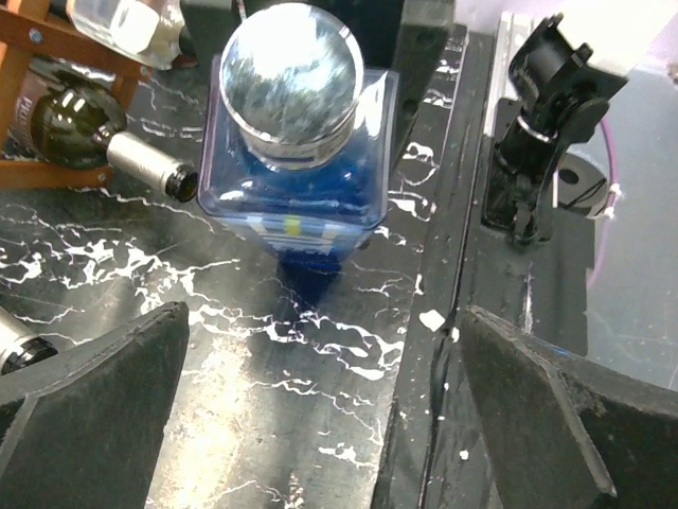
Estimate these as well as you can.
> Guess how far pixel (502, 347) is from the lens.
0.113 m from the camera.
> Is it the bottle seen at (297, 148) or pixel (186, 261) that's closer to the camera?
The bottle seen at (297, 148), by the look of it.
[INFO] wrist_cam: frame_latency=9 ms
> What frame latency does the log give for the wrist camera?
The log gives a frame latency of 9 ms.
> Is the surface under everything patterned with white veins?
Yes, the dark surface has white veins running across it.
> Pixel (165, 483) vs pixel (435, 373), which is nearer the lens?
The closer one is pixel (165, 483).
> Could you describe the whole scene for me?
A clear blue bottle with a round silver cap is near the top centre, above a black surface with white marble-like veins. On the left, bottles lie in and around a wooden rack, one of them dark green with a silvery neck. On the right is a black jointed device with a purple cable nearby, and two dark gripper fingers reach in from the bottom corners.
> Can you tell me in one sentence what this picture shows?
A blue, square-sided bottle with a shiny silver cap is held above a dark, white-veined surface, with other bottles on the left and a black robotic-looking device on the right.
